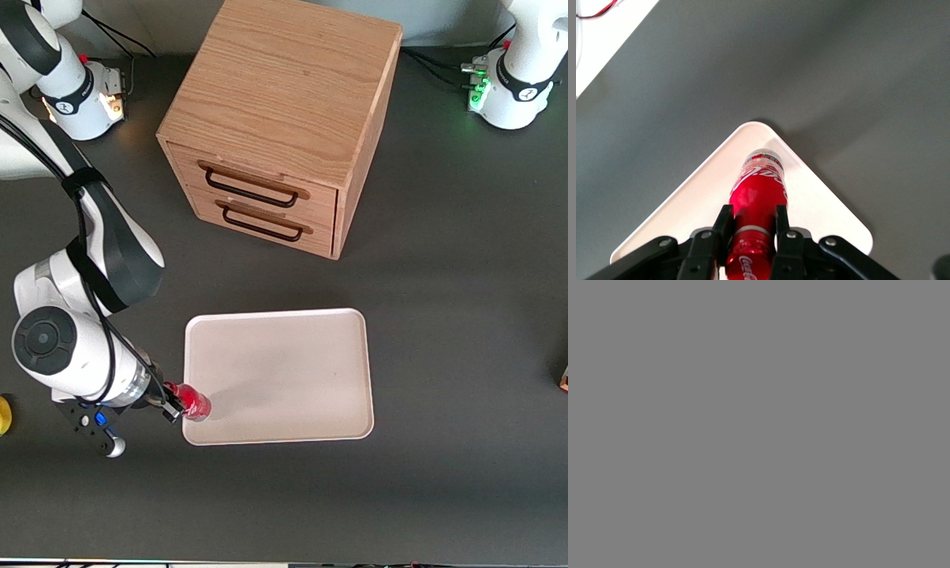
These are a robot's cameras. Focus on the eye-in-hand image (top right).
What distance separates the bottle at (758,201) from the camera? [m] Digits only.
0.149

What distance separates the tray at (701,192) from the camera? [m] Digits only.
0.343

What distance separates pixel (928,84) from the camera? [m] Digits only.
0.290

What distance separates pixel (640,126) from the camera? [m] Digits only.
0.339

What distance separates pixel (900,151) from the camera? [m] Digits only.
0.307

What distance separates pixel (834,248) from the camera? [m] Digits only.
0.096

